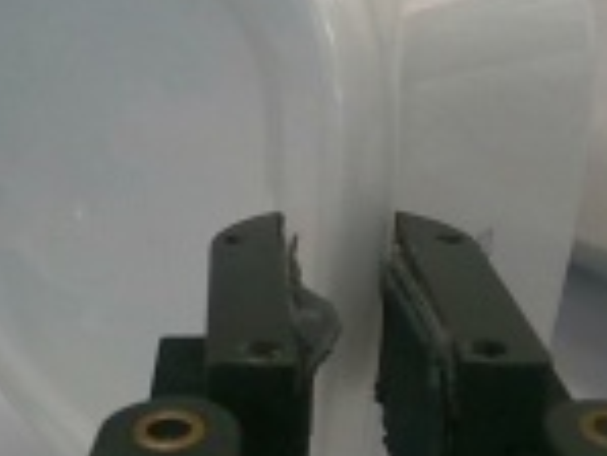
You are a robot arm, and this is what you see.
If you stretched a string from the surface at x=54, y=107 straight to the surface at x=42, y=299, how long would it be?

4.3 centimetres.

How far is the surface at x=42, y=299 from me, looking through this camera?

18.7 centimetres.

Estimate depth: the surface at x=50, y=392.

18.8 centimetres.

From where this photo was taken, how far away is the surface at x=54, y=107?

16.9 centimetres.

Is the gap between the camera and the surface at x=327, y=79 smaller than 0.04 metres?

Nope.

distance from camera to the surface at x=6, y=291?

19.2 centimetres.

